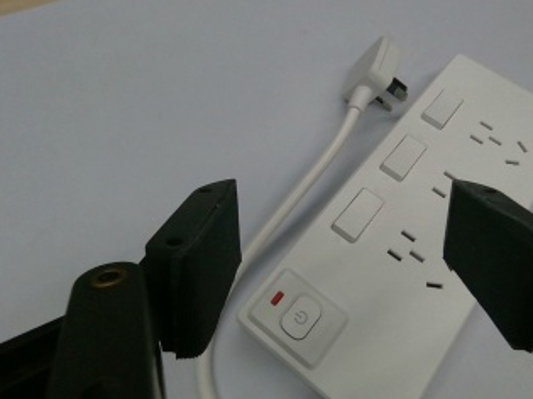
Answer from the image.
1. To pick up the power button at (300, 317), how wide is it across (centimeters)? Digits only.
2
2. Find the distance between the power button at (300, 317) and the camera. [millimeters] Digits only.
165
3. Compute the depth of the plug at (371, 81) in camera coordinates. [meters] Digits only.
0.22
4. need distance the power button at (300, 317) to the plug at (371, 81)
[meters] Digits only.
0.14
